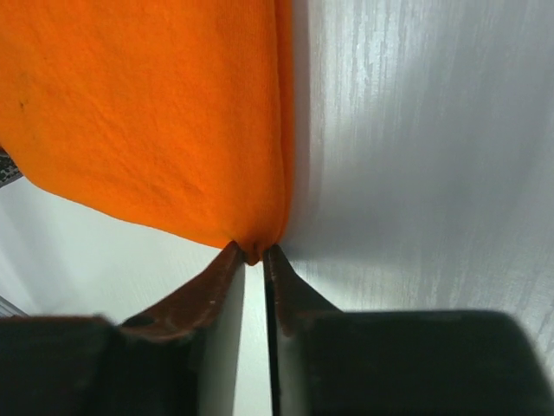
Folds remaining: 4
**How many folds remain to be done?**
There are 4 folds remaining.

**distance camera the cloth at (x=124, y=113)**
13.8 centimeters.

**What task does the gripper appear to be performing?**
The gripper appears to be grasping a piece of fabric by its corner, possibly to fold or move it.

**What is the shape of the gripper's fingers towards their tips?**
Tapered and pointed

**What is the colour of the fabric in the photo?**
The fabric is bright orange.

